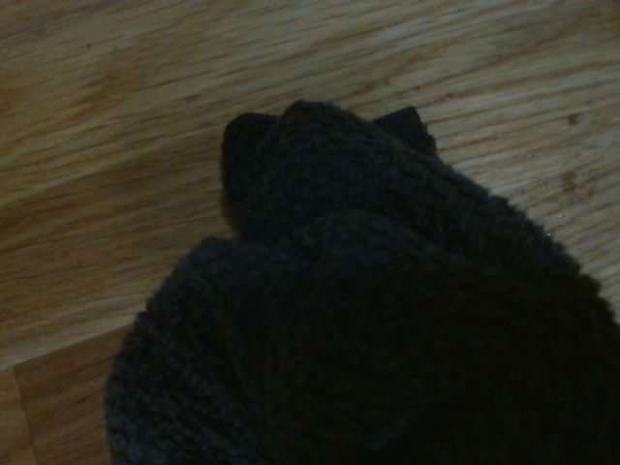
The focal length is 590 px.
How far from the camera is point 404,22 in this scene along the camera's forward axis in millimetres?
188

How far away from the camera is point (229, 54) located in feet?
0.629

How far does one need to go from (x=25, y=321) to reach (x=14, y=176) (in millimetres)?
47

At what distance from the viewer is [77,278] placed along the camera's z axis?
0.186m

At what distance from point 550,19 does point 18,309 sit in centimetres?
18.9

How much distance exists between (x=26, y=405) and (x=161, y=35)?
0.124 meters

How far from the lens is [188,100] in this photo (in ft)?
0.626

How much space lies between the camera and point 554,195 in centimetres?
17.8

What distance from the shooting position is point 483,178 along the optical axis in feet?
0.590

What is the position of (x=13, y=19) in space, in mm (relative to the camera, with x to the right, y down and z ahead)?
(-100, -70, 199)

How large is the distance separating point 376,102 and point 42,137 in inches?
4.28

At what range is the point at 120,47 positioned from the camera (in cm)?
19.5

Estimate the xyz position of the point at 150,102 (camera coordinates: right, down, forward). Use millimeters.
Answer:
(-52, -41, 192)

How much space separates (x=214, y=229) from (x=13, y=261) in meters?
0.065

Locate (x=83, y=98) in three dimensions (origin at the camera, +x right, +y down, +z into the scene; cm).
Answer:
(-7.4, -4.2, 19.4)

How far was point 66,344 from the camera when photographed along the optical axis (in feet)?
0.602

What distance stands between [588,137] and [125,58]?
0.148 m

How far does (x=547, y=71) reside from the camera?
18.3 cm
